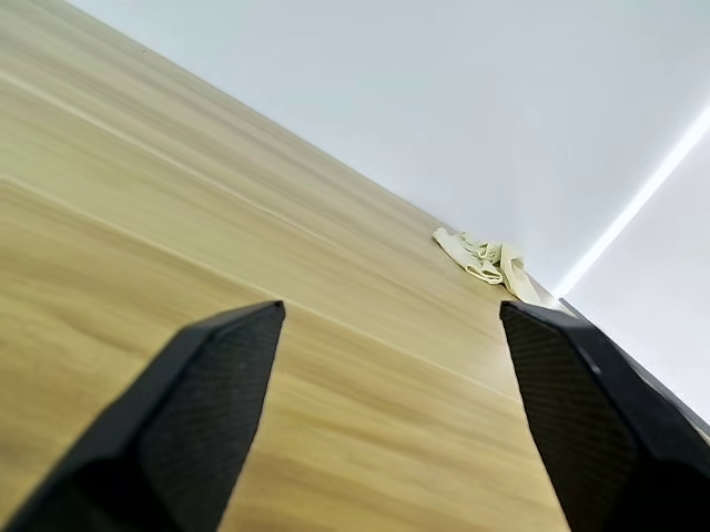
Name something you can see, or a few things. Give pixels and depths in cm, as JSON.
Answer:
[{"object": "small pale cloth", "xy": [480, 254], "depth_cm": 57.7}]

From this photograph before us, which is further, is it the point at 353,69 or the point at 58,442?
the point at 353,69

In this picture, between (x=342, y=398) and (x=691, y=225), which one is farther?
(x=691, y=225)

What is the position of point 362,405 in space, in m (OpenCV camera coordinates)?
(0.000, 0.059, 0.165)

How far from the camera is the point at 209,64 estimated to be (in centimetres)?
51.4

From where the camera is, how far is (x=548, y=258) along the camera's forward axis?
0.80m

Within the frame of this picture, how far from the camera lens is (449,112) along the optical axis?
2.000 feet

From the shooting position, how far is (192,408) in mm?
58

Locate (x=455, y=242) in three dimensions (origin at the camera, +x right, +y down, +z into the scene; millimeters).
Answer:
(162, -72, 581)

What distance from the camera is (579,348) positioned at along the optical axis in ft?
0.21

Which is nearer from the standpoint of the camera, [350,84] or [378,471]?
[378,471]

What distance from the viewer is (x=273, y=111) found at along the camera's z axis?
22.09 inches

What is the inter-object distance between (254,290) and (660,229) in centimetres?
90.4

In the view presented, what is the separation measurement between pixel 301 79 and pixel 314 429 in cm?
56.3

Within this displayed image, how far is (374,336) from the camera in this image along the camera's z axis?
22.4cm

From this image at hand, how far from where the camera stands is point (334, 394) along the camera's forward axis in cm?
16.1

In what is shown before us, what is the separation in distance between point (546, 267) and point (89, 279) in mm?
867

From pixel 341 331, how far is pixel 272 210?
0.15 m
